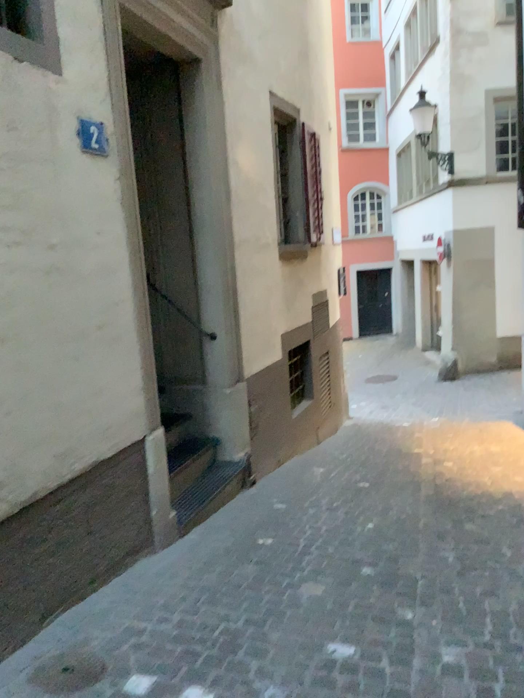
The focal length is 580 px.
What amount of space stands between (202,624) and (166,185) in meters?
3.02

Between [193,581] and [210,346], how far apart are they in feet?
6.29

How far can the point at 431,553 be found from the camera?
11.2 ft

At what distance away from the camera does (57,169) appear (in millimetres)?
2582

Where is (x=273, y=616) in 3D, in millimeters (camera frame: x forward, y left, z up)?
(2613, -55, -1244)

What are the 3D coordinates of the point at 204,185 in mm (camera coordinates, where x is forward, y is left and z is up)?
(4309, 418, 1163)

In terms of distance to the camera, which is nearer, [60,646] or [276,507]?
[60,646]

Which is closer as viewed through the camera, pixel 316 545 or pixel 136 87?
pixel 316 545

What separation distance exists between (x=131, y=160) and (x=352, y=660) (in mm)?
2706

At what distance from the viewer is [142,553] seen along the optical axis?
10.4 ft

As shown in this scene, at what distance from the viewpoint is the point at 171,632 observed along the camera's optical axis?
8.05 feet

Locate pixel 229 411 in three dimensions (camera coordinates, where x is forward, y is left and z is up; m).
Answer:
(4.44, 0.24, -0.54)

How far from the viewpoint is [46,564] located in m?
2.49

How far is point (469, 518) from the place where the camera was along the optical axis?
159 inches

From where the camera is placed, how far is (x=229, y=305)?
4.46 meters

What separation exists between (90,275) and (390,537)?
2424 millimetres

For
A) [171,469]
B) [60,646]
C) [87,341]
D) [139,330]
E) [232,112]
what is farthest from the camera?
[232,112]

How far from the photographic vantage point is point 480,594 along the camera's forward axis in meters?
2.86

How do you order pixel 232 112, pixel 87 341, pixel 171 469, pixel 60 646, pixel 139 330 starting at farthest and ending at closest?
pixel 232 112, pixel 171 469, pixel 139 330, pixel 87 341, pixel 60 646

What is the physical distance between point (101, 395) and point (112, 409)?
123mm

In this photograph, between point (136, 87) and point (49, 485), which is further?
point (136, 87)

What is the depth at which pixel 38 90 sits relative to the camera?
248 cm

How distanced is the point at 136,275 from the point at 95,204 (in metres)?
0.50
